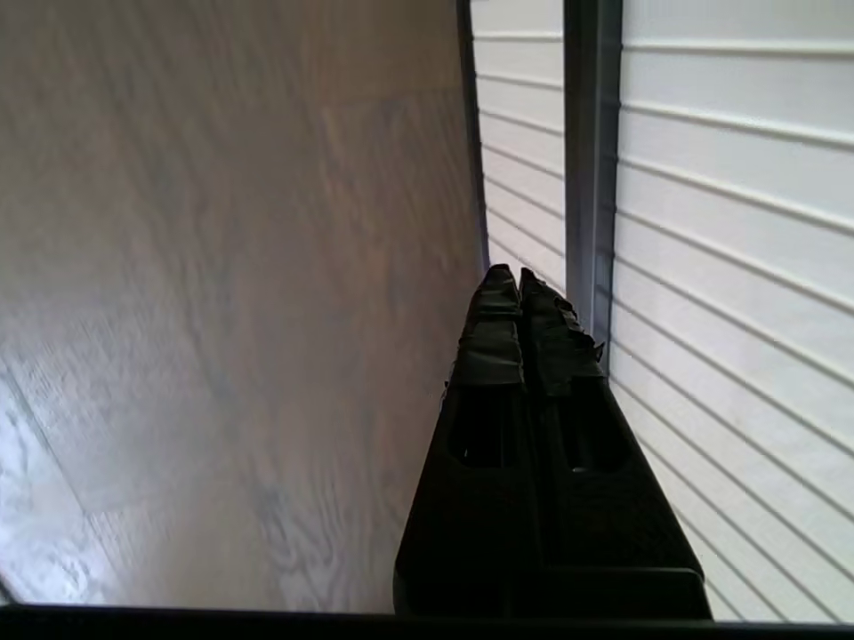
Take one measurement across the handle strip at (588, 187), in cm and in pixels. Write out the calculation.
Physical span ~ 2.2 cm
Edges: (566, 187), (616, 187)
Span in pixels = 616 - 566 = 50 px
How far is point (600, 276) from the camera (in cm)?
25.8
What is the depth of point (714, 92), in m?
0.179
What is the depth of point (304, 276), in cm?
48.5
